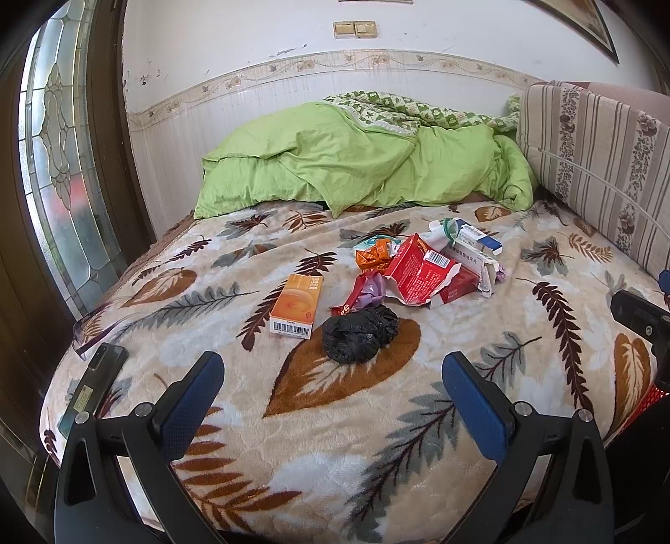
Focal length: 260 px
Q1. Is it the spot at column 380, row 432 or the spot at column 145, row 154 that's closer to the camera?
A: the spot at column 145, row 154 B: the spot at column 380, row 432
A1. B

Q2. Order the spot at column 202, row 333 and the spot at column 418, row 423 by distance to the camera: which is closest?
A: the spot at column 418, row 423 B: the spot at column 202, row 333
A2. A

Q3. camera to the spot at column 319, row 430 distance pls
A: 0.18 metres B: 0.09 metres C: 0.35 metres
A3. A

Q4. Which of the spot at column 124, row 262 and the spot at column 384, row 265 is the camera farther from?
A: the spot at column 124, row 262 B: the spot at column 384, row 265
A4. A

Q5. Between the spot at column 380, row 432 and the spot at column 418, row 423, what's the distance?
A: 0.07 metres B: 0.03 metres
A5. B

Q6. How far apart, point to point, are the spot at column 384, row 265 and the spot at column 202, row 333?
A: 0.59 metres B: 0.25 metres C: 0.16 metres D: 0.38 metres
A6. B

